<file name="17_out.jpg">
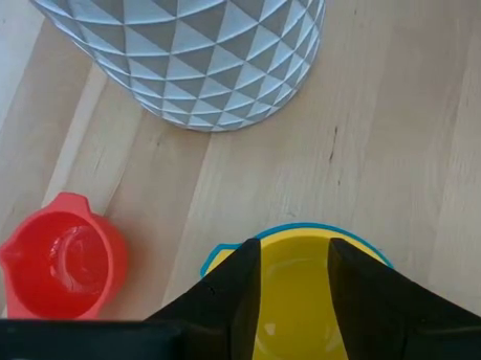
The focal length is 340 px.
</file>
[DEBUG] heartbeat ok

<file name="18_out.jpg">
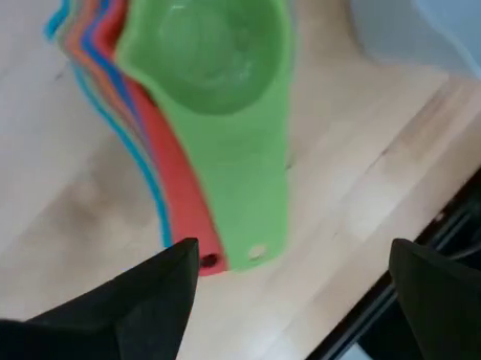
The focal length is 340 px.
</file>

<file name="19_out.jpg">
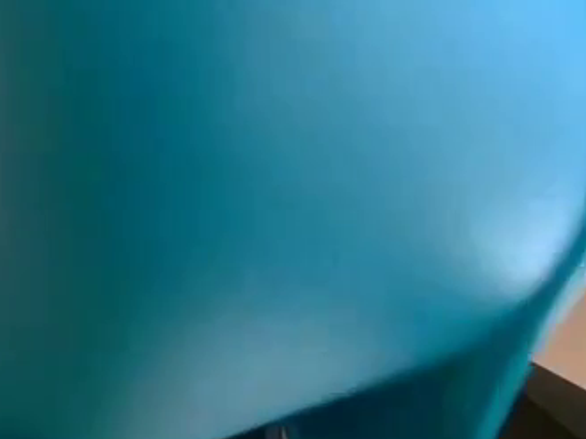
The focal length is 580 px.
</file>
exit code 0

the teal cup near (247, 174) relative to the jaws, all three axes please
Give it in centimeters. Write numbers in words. two centimetres to the left / four centimetres up / five centimetres back
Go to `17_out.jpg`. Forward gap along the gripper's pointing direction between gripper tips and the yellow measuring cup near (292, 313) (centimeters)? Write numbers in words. four centimetres
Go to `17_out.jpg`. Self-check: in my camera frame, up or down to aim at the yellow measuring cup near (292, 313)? down
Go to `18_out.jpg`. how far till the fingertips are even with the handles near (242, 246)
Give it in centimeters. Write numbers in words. four centimetres
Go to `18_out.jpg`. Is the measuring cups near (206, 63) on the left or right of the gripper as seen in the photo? left
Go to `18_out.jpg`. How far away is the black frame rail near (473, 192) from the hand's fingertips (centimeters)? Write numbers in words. twenty-five centimetres
